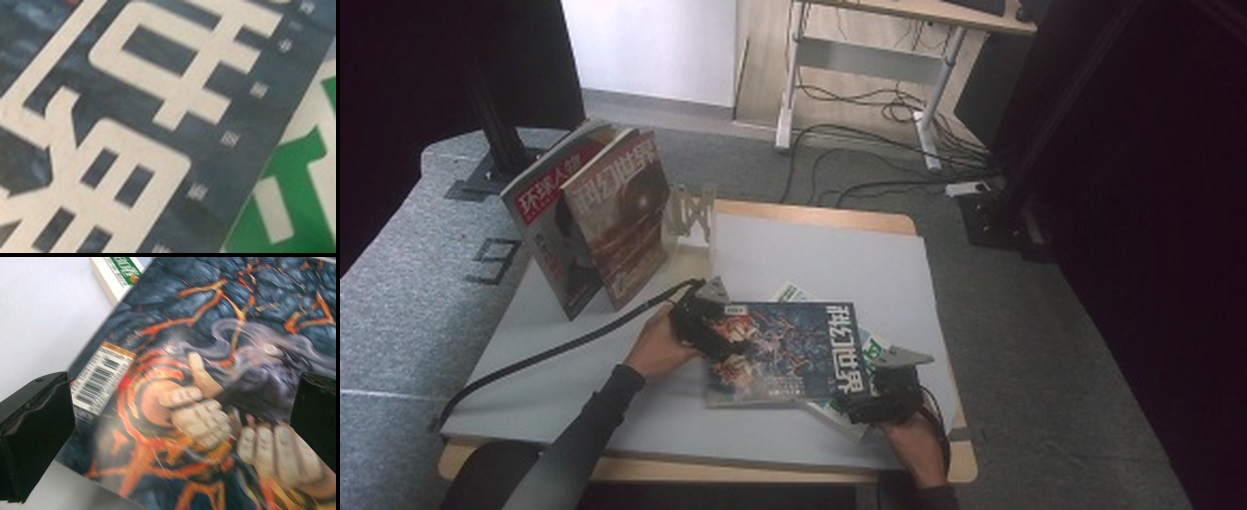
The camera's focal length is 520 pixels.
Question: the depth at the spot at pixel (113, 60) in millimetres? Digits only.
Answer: 111

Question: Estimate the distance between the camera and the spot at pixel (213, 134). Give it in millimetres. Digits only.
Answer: 106

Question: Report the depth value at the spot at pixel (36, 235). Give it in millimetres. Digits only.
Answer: 90

